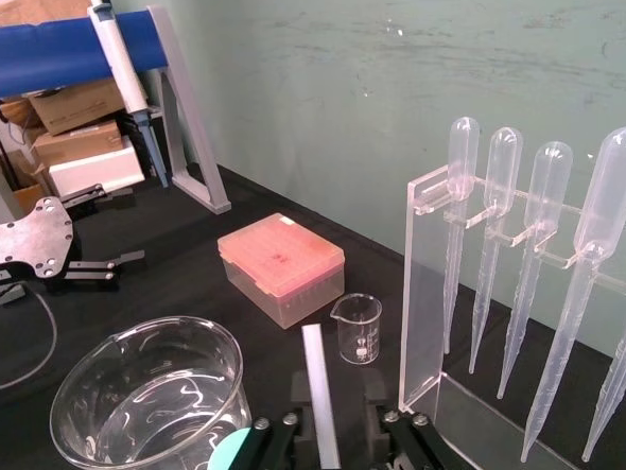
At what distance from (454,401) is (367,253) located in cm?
22.0

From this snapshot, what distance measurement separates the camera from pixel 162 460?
0.18 meters

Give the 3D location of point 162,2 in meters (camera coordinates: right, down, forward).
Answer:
(-0.473, -0.733, 1.311)

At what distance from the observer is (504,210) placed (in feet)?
0.65

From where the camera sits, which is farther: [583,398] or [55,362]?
[55,362]

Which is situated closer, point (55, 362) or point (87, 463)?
point (87, 463)

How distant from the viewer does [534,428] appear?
22.8cm

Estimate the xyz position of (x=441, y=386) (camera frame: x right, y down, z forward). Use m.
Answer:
(0.100, 0.118, 0.323)

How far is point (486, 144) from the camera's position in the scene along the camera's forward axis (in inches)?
25.39

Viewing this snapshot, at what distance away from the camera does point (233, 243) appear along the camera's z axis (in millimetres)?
445

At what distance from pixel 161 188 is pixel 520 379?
1.990ft

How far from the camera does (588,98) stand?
1.677 ft

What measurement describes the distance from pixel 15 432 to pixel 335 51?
0.76 m

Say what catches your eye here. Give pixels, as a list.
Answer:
- rod (317,381)

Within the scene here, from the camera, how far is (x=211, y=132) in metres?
1.42

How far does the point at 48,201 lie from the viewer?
356 mm

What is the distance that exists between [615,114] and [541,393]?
1.428 ft

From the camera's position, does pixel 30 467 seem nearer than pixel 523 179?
Yes
